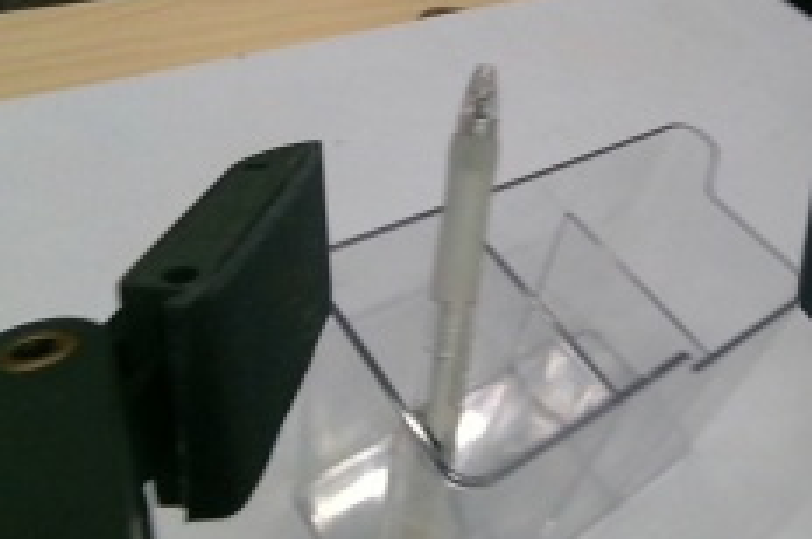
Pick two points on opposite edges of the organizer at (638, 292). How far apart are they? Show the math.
Physical span ≈ 15.2 cm
Edge pixels: (299, 495), (736, 217)
Apparent span = √((736 - 299)² + (495 - 217)²) = 518 px
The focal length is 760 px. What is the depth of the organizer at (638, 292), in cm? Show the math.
Depth = focal length · physical span / apparent span = 760 · 15.2 / 518 = 22.3 cm
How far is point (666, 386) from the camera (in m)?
0.171
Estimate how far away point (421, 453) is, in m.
0.136
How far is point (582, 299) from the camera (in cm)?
24.3
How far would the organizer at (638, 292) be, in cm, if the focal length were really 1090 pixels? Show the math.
Depth = focal length · physical span / apparent span = 1090 · 15.2 / 518 = 32.0 cm
